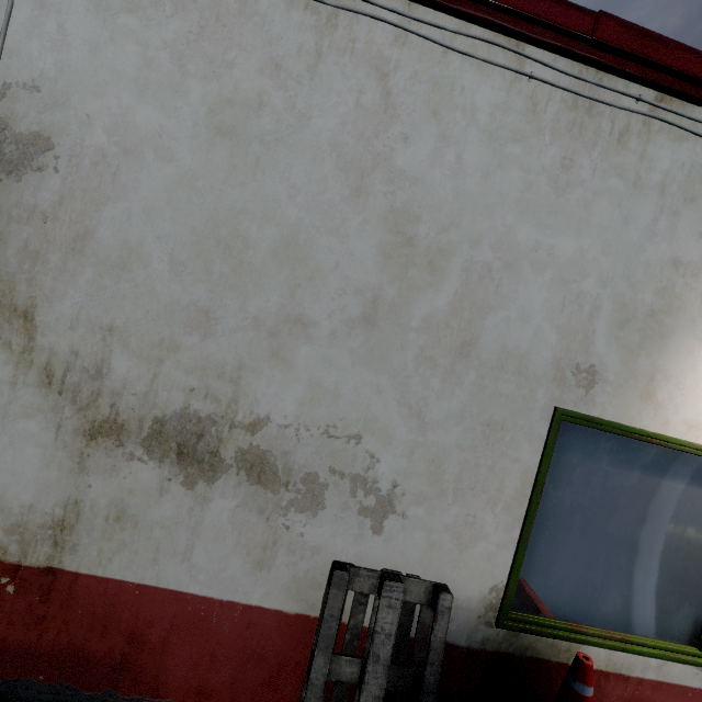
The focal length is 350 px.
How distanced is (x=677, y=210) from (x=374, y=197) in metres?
2.13

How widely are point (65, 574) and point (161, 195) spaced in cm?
242

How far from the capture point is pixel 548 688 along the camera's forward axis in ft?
8.22

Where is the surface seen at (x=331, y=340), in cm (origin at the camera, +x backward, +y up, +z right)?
(-227, 7, -12)

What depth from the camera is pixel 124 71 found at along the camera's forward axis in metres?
2.10

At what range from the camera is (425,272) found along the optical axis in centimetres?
231

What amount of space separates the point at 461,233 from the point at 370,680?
2.86 meters

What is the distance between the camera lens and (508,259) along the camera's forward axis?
2354mm

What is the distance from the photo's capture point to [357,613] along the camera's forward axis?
2289 millimetres

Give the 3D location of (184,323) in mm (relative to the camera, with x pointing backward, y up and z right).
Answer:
(-2189, 174, -1037)

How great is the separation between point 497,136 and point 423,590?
305 centimetres

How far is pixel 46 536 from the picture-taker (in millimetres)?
2170

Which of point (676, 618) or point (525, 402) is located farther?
point (676, 618)

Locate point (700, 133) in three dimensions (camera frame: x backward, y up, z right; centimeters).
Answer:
(-241, 150, 240)

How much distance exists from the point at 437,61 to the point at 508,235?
47.2 inches

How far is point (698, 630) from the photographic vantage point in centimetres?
265

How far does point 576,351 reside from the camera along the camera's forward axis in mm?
2422

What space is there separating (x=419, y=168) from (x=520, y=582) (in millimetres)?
2957

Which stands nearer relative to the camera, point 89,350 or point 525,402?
point 89,350

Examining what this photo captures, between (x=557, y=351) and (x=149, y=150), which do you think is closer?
(x=149, y=150)

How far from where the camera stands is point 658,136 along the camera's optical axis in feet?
7.91

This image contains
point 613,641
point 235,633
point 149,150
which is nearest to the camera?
point 149,150

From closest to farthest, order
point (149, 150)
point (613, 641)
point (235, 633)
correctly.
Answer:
point (149, 150) < point (235, 633) < point (613, 641)
